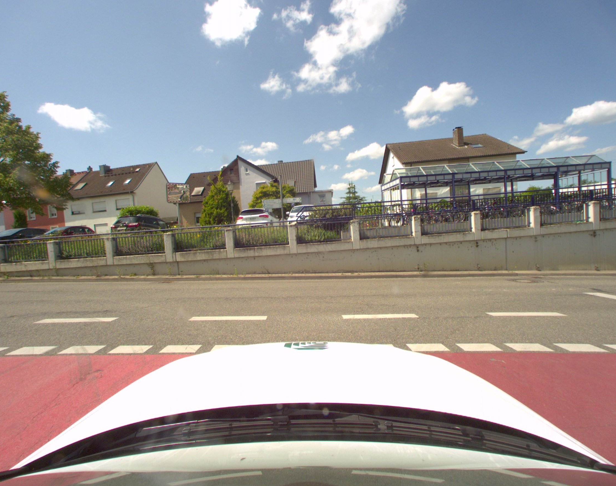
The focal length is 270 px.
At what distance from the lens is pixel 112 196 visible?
113 feet

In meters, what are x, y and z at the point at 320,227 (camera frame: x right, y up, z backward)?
(0.53, 0.69, -11.96)

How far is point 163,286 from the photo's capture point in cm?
917

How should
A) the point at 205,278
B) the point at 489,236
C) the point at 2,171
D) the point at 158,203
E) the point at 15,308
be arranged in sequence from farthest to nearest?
the point at 158,203 > the point at 2,171 > the point at 489,236 > the point at 205,278 > the point at 15,308

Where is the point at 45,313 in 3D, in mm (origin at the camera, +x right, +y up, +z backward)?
(-5792, -1524, -5779)

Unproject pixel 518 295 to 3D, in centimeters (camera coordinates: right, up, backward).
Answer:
(577, -142, -748)

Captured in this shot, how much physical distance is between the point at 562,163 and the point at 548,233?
5.68 meters

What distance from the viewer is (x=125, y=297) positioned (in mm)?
7377

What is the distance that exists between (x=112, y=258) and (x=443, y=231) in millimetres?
13845

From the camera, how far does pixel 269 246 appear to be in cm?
1086

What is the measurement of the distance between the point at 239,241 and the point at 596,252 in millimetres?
15194

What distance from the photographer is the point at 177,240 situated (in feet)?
36.5

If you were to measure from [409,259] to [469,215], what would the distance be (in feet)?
10.3

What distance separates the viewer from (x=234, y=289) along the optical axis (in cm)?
836

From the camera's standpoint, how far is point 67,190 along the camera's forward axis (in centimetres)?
1600

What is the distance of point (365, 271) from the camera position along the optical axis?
11162mm

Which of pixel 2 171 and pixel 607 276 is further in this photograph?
pixel 2 171

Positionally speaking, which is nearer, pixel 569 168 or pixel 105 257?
pixel 105 257

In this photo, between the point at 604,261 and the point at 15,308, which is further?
the point at 604,261

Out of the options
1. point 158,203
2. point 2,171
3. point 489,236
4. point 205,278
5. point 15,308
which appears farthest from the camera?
point 158,203

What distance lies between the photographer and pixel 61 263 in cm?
1101

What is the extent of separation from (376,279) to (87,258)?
12232 mm

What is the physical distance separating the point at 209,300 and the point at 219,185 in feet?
75.0
